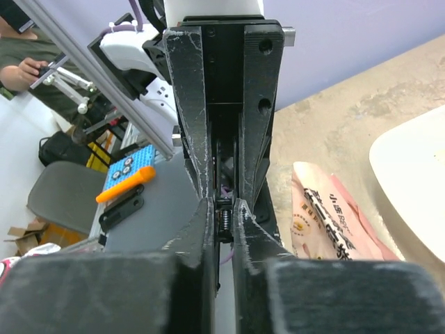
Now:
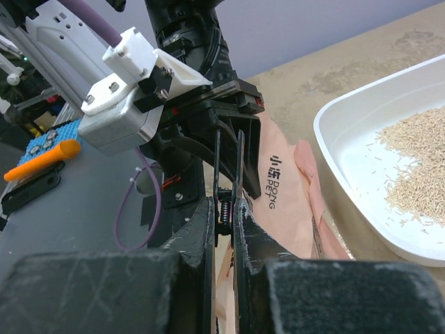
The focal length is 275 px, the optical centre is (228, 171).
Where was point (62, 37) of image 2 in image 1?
[162, 104]
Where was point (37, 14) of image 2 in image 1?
[147, 91]
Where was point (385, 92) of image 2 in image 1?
[433, 122]
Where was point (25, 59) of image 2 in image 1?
[91, 90]
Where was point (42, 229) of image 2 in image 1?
[137, 245]
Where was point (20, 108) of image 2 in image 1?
[88, 132]
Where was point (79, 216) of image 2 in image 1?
[167, 234]
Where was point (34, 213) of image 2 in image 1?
[127, 231]
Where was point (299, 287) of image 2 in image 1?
on the gripper
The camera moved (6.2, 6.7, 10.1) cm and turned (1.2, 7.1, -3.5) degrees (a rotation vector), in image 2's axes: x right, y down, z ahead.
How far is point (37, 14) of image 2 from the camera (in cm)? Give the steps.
Match in image 1: (147, 91)
Lens distortion: small
Corrected for the turn = (147, 91) rotated by (-1.2, -7.1, 3.5) degrees = (114, 88)
Parallax in x = 114 - 37 = 77 px
Pixels from centre = 114 - 228 = -114 px
Depth = (focal length * move right - pixels from centre * move ahead) / parallax = (275 * 6.2 - (-114) * 10.1) / 77 = (1705 - (-1151.4)) / 77 = 2856.4 / 77 = 37.1 cm
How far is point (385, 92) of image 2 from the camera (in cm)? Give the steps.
Match in image 1: (433, 122)
Lens distortion: small
Corrected for the turn = (433, 122) rotated by (-1.2, -7.1, 3.5) degrees = (386, 142)
Parallax in y = 142 - 92 = 50 px
Pixels from centre = 142 - 171 = -29 px
Depth = (focal length * move down - pixels from centre * move ahead) / parallax = (275 * 6.7 - (-29) * 10.1) / 50 = (1842.5 - (-292.9)) / 50 = 2135.4 / 50 = 42.7 cm
